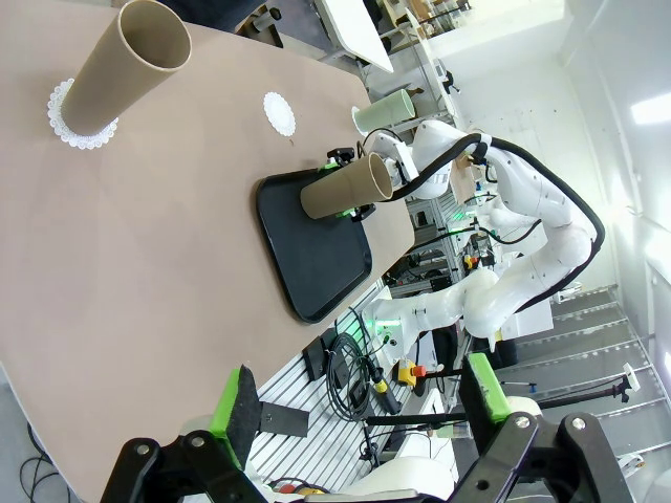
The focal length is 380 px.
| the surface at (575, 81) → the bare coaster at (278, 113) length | 482.0 centimetres |
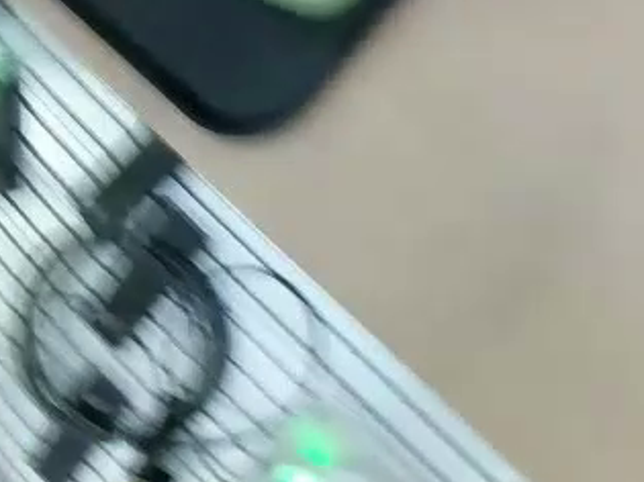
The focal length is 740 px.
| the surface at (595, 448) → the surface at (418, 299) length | 15.3 centimetres |
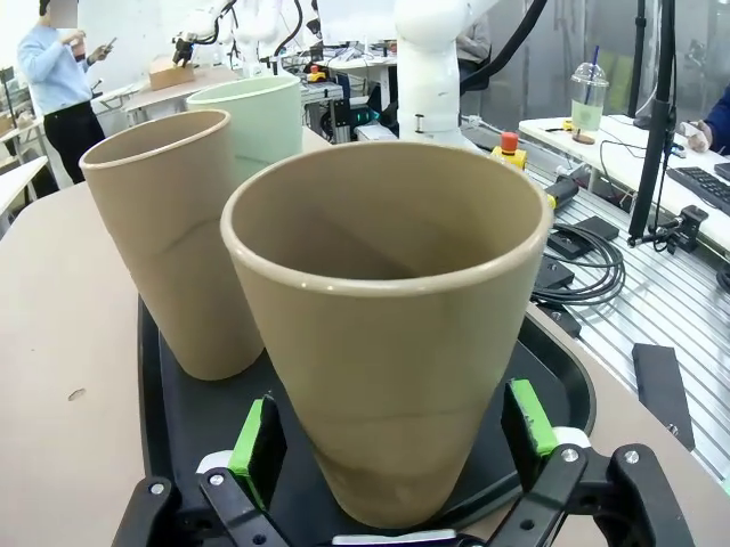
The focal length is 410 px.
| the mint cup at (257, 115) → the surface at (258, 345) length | 15.5 centimetres |
